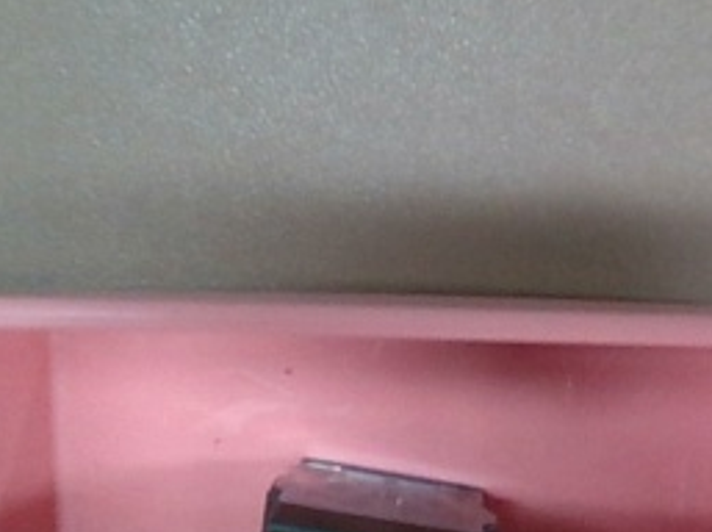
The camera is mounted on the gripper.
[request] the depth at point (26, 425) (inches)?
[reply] 7
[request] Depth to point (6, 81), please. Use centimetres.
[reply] 20
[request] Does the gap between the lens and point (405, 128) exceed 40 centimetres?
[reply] No
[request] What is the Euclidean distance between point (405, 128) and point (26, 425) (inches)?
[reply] 3
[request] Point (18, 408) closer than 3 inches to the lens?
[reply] No
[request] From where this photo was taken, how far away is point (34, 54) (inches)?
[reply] 8
